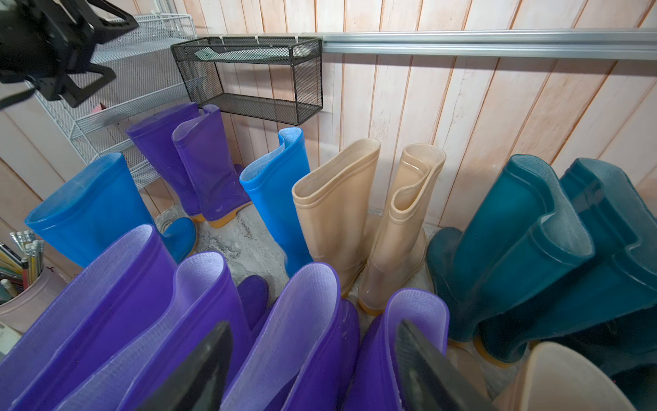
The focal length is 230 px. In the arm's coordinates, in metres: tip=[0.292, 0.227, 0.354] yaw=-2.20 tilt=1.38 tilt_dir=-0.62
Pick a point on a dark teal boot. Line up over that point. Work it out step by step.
Dark teal boot: at (535, 319)
Where the gripper would land: (326, 395)
Gap right in the picture ~ 0.247 m
Gap up in the picture ~ 0.094 m
Picture right, in the arm's axes = (cos(yaw), sin(yaw)) = (cos(-2.20), sin(-2.20)) = (-0.589, -0.808)
Picture up, in the arm's axes = (-sin(yaw), cos(yaw)) = (0.808, -0.589)
Move = gap right * picture right + gap up * picture up = 0.247 * (-0.589, -0.808) + 0.094 * (0.808, -0.589) = (-0.070, -0.255) m
Goal = tip + move = (0.292, 0.227) + (-0.070, -0.255) = (0.222, -0.028) m
Length of the move = sqrt((-0.070)**2 + (-0.255)**2) = 0.264 m
Lined up already (within 0.02 m)? 0.264 >= 0.02, so no
